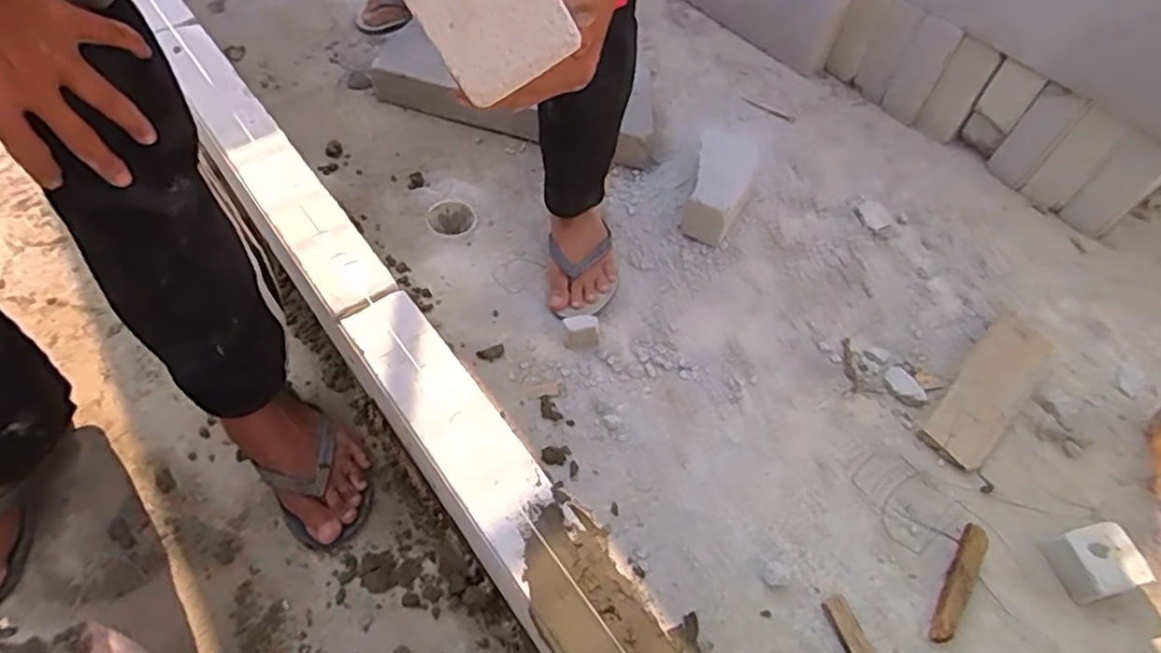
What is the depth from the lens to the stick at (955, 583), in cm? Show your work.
Opposite edges: (980, 527), (934, 642)
Physical size parallel to the image plane ≈ 14.7 cm
Size in the image = √((980 − 934)² + (642 − 527)²) = 124 px
Focal length ≈ 650 px
Depth = focal length × physical size / size in the image = 650 × 14.7 / 124 = 77.1 cm
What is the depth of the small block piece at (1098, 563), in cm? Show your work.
Opposite edges: (1059, 580), (1135, 545)
Physical size parallel to the image plane ≈ 10.0 cm
Size in the image = √((1135 − 1059)² + (580 − 545)²) = 84 px
Depth = focal length × physical size / size in the image = 650 × 10.0 / 84 = 77.4 cm
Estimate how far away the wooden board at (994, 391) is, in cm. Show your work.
Opposite edges: (1036, 329), (944, 458)
Physical size parallel to the image plane ≈ 22.6 cm
Size in the image = √((1036 − 944)² + (458 − 329)²) = 158 px
Depth = focal length × physical size / size in the image = 650 × 22.6 / 158 = 93.0 cm
